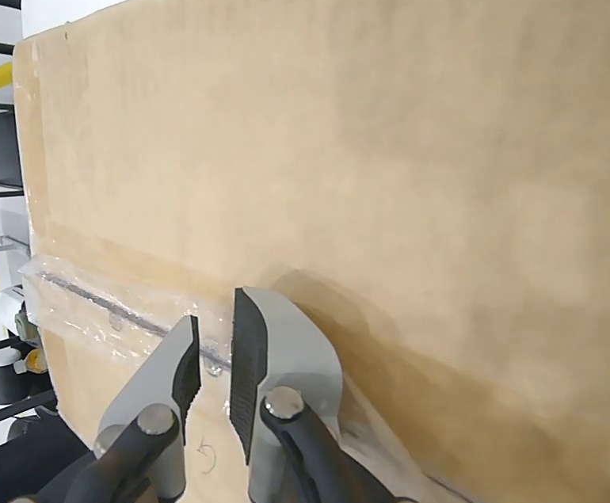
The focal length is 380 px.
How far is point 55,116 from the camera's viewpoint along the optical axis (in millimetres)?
184

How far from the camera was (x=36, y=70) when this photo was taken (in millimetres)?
184

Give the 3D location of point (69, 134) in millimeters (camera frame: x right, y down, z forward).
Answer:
(-119, -59, 181)

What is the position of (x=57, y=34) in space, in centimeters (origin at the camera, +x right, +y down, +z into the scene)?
(-11.5, -10.3, 16.9)

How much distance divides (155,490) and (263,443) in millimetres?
23

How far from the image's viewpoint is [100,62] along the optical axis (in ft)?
0.520

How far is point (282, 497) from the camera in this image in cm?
7.3

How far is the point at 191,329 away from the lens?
0.101m

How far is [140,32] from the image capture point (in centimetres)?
14.4

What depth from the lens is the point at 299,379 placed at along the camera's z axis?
85 mm

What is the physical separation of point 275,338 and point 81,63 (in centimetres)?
16.0

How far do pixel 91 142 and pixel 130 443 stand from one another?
15.7cm

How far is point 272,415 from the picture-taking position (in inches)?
2.85

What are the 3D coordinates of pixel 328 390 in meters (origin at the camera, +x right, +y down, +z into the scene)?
(0.005, 0.032, 0.087)

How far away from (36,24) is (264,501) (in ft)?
2.085

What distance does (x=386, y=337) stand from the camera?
0.120 m
